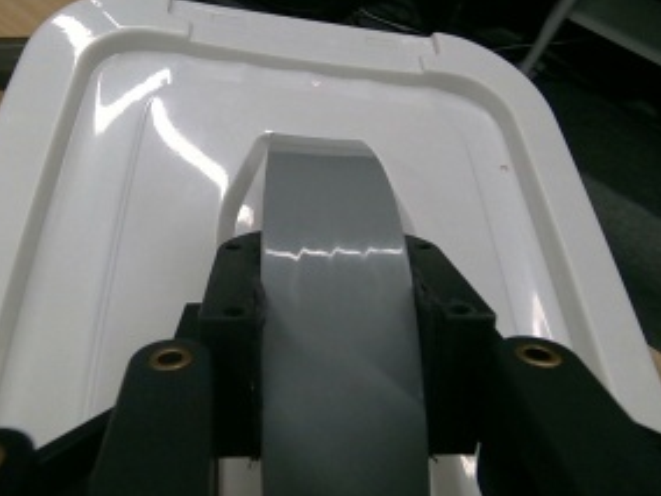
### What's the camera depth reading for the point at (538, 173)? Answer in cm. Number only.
19.7

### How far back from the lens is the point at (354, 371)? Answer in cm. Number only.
7.7

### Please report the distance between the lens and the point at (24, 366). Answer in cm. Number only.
10.4

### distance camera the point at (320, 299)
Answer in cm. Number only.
8.1

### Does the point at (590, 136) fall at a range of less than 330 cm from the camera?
yes

